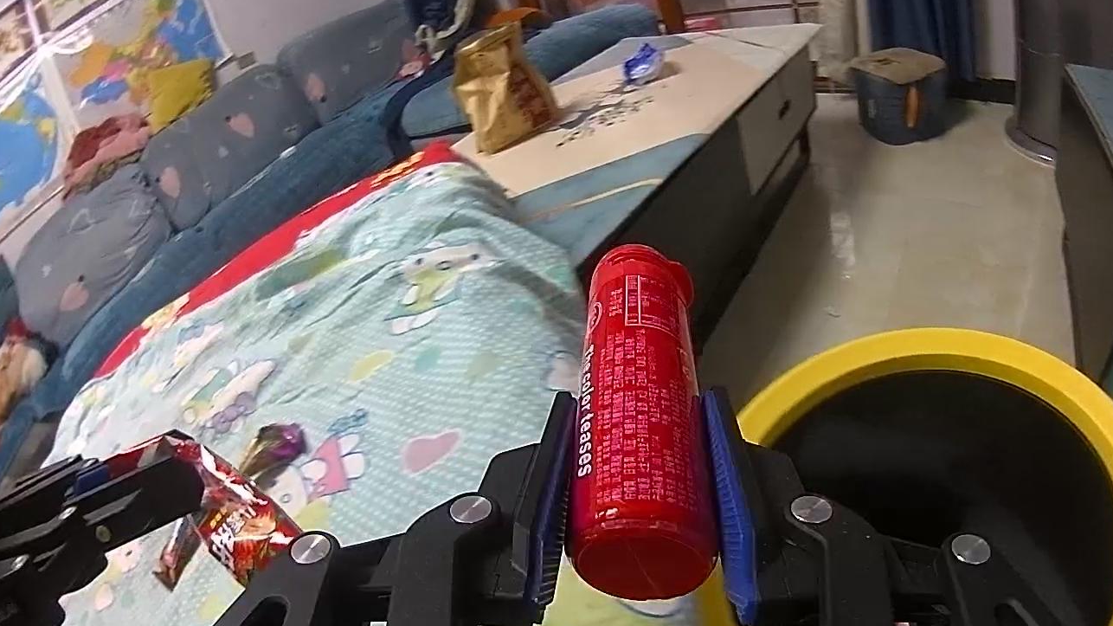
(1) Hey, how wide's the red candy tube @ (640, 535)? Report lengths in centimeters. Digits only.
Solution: 2.5
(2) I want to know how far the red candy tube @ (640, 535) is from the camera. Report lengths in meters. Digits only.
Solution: 0.080
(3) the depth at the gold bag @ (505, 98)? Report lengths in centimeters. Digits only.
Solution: 103.4
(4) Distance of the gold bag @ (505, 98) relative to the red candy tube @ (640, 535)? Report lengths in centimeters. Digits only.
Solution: 107.7
